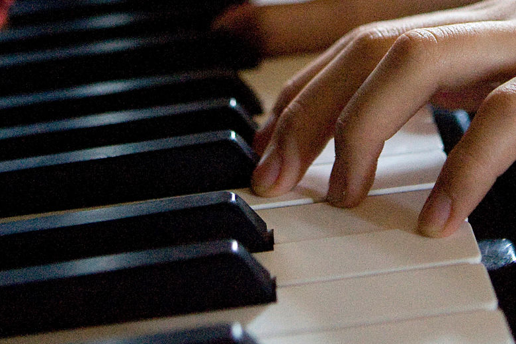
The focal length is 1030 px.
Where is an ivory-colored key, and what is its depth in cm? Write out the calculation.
Position in the image: (385, 180)
Edges: (243, 198), (443, 163)
Size in the image = √((443 - 243)² + (198 - 163)²) = 203 px
Real size ≈ 5.3 cm
Distance from the camera = focal length × real size / size in the image = 1030 × 5.3 / 203 = 26.9 cm
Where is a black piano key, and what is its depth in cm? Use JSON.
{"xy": [80, 237], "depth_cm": 23.1}
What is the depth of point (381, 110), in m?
0.253
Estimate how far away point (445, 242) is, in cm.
23.4
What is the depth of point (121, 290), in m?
0.212
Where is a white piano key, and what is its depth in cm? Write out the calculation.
Position in the image: (366, 254)
Edges: (257, 259), (477, 247)
Size in the image = √((477 - 257)² + (259 - 247)²) = 220 px
Real size ≈ 5.0 cm
Distance from the camera = focal length × real size / size in the image = 1030 × 5.0 / 220 = 23.4 cm
